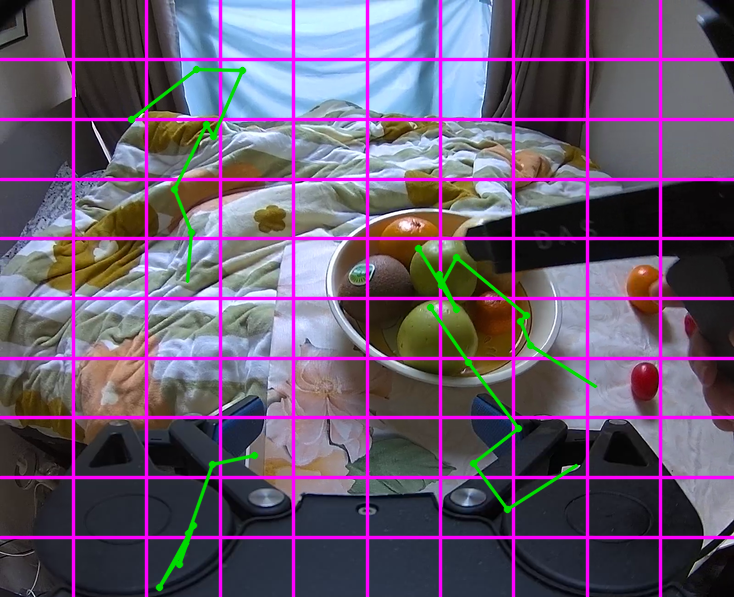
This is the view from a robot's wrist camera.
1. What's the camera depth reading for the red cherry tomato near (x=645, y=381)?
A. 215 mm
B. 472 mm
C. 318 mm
A
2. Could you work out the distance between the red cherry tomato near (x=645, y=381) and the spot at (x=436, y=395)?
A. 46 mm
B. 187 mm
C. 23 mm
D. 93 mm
B
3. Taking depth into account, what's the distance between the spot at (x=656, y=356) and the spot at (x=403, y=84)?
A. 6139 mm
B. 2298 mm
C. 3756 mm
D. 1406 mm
D
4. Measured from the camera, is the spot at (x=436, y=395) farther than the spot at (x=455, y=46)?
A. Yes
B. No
B
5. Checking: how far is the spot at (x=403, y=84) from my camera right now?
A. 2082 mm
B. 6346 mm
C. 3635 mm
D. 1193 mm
D
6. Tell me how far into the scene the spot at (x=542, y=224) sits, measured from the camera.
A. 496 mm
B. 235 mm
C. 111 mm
C
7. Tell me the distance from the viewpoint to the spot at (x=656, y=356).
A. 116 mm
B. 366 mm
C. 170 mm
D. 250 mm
D
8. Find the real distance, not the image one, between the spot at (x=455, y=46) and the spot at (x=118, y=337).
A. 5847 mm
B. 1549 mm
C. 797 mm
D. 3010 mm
B
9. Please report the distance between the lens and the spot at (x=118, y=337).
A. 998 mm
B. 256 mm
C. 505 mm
C
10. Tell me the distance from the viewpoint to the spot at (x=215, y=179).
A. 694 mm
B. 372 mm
A
